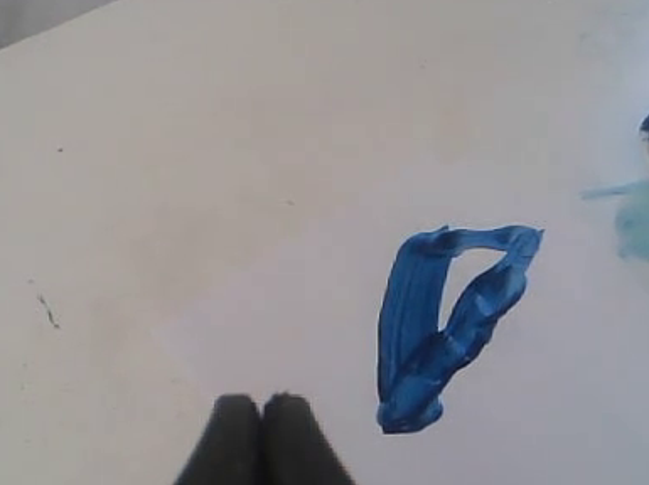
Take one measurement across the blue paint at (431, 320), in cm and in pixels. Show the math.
True size: about 5.3 cm
Opposite edges: (383, 305), (487, 339)
Size in pixels = sqrt((487 - 383)^2 + (339 - 305)^2) = 109 px
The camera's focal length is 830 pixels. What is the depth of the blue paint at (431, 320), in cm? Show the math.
Distance = focal length * true size / size in pixels = 830 * 5.3 / 109 = 40.4 cm
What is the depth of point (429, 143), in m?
0.497
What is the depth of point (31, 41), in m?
0.659
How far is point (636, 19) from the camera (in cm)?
55.1
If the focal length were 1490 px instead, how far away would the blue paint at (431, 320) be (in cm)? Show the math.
Distance = focal length * true size / size in pixels = 1490 * 5.3 / 109 = 72.4 cm
